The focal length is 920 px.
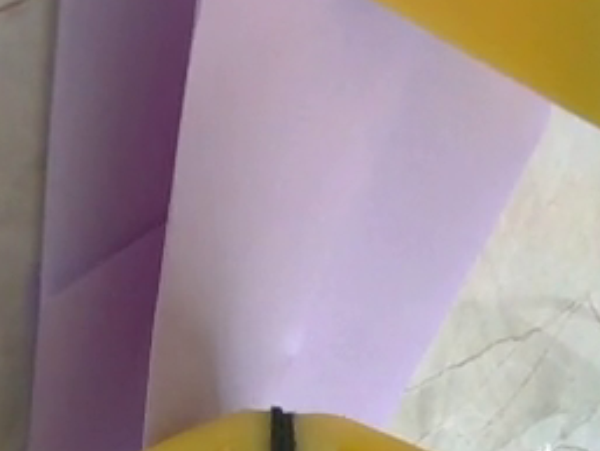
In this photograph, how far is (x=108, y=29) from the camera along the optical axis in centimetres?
8.9

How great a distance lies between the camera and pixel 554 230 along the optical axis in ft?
0.61

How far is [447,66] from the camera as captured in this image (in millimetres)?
128

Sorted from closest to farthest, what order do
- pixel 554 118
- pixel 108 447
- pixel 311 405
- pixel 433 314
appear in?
pixel 108 447 < pixel 311 405 < pixel 433 314 < pixel 554 118

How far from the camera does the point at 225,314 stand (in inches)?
4.19

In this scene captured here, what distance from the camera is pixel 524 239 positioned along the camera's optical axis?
17.7cm

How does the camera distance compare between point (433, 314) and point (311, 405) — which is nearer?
point (311, 405)

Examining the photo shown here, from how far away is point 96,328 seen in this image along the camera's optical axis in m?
0.10

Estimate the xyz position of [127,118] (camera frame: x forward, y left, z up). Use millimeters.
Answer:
(94, 18, 11)

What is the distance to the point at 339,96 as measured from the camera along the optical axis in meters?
0.11

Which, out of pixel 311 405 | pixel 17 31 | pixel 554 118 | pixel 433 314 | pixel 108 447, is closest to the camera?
pixel 17 31

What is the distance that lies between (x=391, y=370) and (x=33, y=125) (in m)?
0.08

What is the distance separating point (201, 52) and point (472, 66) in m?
0.06

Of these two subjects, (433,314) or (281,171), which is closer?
(281,171)

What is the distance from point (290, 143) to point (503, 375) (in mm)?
97

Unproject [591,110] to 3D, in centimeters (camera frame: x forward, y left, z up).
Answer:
(6.3, -2.0, 0.8)

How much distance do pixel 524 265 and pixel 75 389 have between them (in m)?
0.10

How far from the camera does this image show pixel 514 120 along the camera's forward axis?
0.15 m

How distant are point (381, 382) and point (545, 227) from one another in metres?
0.06

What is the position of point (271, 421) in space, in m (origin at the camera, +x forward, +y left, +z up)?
(0.089, 0.003, -0.018)

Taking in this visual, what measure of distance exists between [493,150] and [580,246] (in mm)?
60

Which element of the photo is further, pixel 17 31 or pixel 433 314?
pixel 433 314

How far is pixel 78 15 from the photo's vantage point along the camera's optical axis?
3.36 inches
